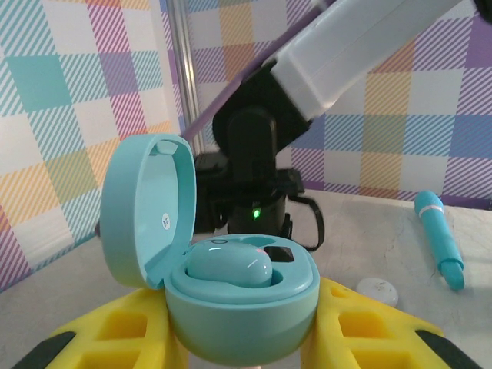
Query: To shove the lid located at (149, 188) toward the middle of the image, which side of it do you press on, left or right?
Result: left
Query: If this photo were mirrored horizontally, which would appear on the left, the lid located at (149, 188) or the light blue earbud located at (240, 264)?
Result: the light blue earbud
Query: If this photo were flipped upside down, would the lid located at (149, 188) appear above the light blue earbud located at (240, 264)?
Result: no
